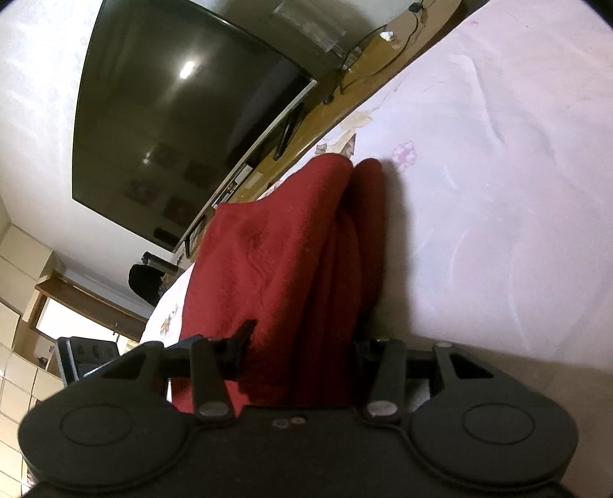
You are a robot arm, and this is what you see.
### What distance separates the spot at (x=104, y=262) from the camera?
around 2486 millimetres

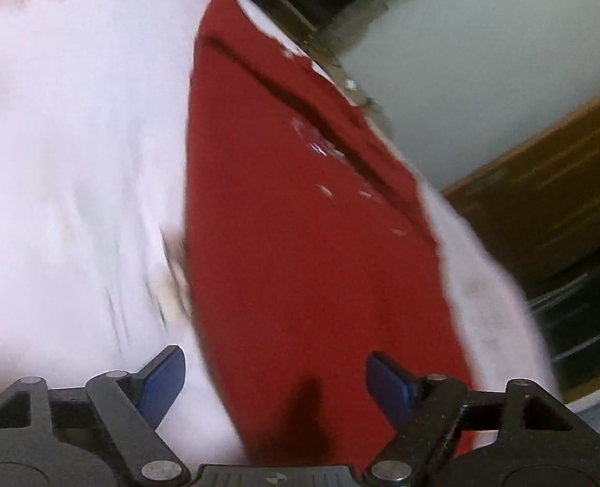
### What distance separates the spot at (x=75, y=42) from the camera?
around 160 millimetres

